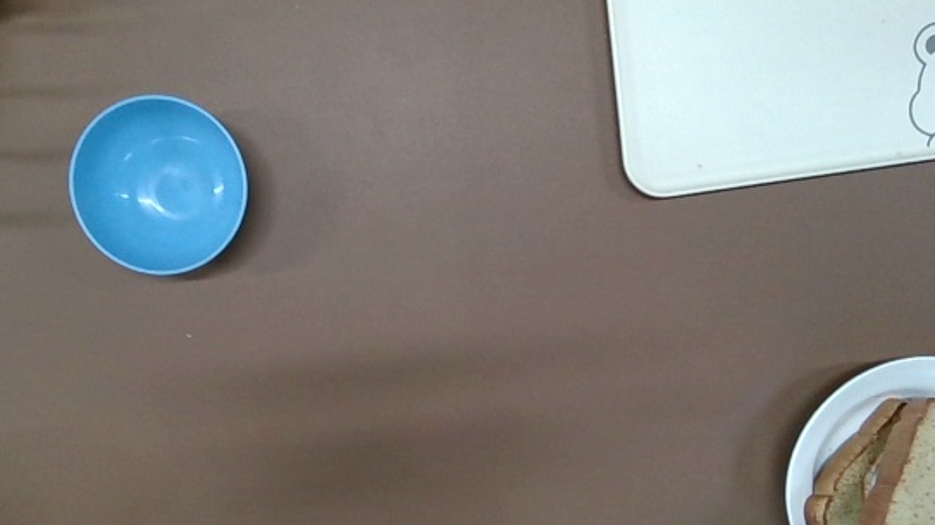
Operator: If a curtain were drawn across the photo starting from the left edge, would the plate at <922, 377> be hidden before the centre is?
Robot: No
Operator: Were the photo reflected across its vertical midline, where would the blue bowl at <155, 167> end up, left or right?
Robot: Right
